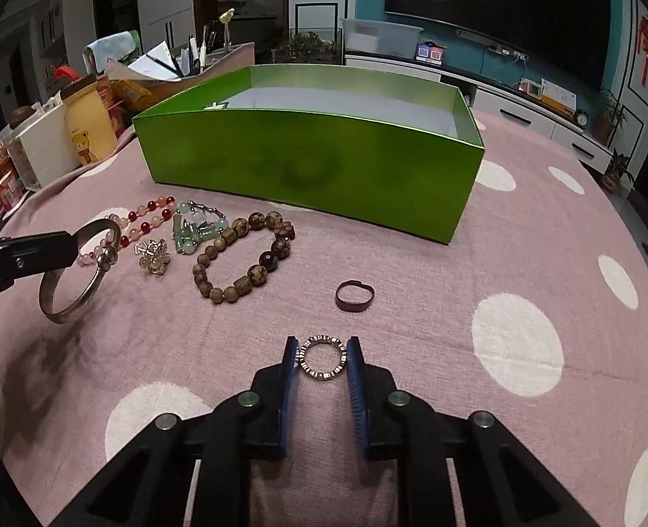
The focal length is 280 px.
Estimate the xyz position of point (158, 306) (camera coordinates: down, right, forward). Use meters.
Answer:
(0.025, -0.098, 0.144)

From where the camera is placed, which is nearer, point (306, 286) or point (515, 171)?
point (306, 286)

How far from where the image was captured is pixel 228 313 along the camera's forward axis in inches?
5.64

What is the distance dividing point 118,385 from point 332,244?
6.09 inches

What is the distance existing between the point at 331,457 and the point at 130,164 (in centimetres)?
36.5

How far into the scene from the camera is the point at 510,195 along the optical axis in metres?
0.231

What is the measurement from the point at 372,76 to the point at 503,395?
337mm

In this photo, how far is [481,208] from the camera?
211 millimetres

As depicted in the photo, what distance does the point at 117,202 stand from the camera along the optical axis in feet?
0.719

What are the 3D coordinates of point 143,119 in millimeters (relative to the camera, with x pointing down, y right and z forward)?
(-125, -154, 179)

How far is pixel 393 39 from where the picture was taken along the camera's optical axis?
1265 millimetres

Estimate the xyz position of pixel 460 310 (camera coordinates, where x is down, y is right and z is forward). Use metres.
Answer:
(0.026, 0.078, 0.145)

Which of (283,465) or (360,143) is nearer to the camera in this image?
(283,465)

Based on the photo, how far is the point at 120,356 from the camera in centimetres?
12.0

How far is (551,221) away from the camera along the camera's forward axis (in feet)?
0.689

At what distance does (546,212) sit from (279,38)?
4.082m

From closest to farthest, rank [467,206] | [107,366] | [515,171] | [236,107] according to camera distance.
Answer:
[107,366] → [467,206] → [515,171] → [236,107]

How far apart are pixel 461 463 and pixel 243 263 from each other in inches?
5.96

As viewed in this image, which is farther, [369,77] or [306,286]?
[369,77]

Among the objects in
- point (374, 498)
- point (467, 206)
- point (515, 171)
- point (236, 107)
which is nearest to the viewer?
point (374, 498)

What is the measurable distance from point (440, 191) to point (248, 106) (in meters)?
0.315

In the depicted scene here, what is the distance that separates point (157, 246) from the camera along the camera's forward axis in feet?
0.505

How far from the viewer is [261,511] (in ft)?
0.256
